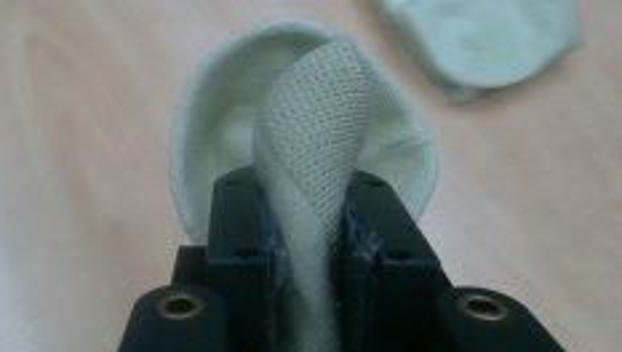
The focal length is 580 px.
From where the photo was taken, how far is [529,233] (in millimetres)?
225

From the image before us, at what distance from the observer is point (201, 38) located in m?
0.24

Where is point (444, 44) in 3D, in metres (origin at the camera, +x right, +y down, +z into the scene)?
(0.052, -0.053, 0.241)

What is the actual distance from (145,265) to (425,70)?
0.14 meters

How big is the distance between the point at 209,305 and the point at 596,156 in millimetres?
222

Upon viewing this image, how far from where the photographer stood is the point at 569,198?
237 millimetres

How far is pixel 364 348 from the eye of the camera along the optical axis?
0.08 meters

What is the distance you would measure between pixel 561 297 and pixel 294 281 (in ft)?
0.52

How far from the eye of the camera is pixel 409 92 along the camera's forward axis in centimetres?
24.5

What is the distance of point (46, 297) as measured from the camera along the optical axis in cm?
17.2

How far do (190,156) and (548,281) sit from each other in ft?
0.53

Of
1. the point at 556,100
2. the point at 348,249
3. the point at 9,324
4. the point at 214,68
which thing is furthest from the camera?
the point at 556,100

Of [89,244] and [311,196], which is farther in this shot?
[89,244]

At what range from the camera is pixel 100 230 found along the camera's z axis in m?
0.19

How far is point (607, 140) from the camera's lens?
25.6 centimetres

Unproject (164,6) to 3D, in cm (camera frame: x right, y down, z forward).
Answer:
(-6.2, -7.1, 24.0)

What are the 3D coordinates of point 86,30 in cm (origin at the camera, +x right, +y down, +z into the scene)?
(-9.0, -5.9, 22.5)

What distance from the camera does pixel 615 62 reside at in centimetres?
27.9

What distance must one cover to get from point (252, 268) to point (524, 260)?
6.61 inches

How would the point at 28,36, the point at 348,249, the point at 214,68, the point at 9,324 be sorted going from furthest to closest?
the point at 28,36 > the point at 9,324 > the point at 214,68 > the point at 348,249

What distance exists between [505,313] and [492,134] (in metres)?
0.18

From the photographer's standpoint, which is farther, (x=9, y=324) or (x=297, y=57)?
(x=9, y=324)

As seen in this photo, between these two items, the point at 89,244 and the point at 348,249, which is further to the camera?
the point at 89,244
